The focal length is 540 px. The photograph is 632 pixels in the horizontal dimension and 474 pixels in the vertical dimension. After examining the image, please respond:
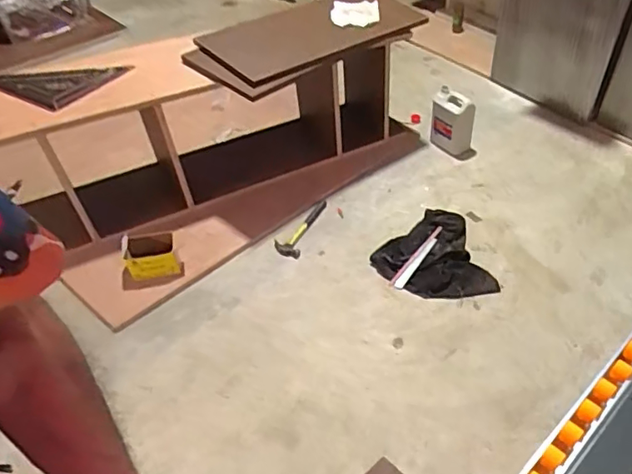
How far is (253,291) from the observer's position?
1831mm

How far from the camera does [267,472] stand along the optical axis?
4.615ft

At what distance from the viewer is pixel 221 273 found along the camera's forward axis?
6.180 feet

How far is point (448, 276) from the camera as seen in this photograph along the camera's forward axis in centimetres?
174.3

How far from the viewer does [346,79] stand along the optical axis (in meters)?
2.272

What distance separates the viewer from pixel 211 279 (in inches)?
73.25

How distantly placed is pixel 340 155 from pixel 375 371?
3.361 ft

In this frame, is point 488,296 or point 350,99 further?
point 350,99

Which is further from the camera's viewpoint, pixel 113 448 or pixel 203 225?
pixel 203 225

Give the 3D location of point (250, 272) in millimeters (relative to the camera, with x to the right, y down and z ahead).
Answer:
(-208, 130, 1891)

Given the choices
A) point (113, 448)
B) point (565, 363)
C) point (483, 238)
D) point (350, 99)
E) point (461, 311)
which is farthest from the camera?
point (350, 99)

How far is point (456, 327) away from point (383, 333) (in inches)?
9.32

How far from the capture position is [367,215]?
2.063 meters

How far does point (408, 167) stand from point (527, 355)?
3.141 feet

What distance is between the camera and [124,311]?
179.6cm

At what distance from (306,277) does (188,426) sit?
607 mm

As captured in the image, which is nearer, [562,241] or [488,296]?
[488,296]

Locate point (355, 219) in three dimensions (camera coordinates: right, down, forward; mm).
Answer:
(160, -59, 2056)

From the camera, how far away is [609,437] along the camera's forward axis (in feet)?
2.016

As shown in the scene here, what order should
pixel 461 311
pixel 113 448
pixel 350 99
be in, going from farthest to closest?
pixel 350 99, pixel 461 311, pixel 113 448

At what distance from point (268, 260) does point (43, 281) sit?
1.592 meters

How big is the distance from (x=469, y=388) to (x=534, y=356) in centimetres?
27.8

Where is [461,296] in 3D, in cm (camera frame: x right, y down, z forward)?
(48.5, 19.6, 172.5)
